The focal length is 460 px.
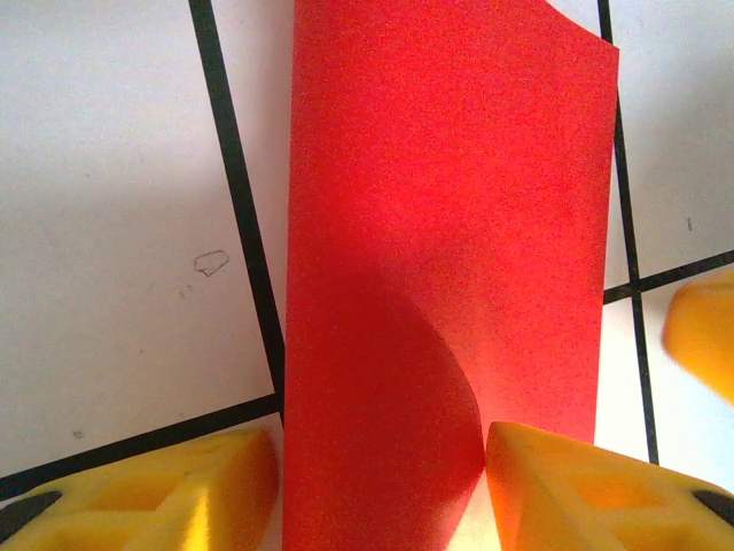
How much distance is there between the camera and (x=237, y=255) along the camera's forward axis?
0.286 feet

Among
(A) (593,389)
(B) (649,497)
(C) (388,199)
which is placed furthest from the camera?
(A) (593,389)

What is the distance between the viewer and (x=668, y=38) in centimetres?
12.5

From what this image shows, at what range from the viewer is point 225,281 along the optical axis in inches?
3.41

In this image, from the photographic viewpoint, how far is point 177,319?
8.4cm

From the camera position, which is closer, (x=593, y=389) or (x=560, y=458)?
(x=560, y=458)

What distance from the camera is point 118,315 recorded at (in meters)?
0.08

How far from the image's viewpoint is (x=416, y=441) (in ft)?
0.31

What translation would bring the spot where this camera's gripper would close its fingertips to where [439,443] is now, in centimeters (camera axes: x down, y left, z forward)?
(0.1, -1.5, 0.4)

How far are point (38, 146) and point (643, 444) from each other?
0.16 m

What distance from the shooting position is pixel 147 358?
0.08 m

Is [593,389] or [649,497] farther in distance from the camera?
[593,389]

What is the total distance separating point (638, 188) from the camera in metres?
0.12

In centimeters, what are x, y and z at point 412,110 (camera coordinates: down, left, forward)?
(-3.3, -0.9, 9.0)

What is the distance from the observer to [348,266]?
86 millimetres

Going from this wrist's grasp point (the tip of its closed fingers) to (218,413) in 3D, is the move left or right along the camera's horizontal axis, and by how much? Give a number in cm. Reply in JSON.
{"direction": "left", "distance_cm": 3.0}

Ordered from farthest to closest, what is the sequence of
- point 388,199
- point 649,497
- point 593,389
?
point 593,389 > point 388,199 > point 649,497

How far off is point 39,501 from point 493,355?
0.281ft

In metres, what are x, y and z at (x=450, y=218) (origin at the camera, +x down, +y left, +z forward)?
(-0.012, -0.018, 0.095)

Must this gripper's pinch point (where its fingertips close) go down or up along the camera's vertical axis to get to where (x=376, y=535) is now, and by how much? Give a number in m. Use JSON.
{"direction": "down", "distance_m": 0.018}

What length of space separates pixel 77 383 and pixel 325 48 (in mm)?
74

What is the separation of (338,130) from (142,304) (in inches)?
1.88

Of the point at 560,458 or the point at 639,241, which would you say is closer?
the point at 560,458

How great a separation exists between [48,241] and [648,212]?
5.61 inches

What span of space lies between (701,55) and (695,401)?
10.3cm

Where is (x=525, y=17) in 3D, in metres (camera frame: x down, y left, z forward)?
(-0.059, -0.036, 0.101)

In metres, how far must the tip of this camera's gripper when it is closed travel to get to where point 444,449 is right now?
0.02
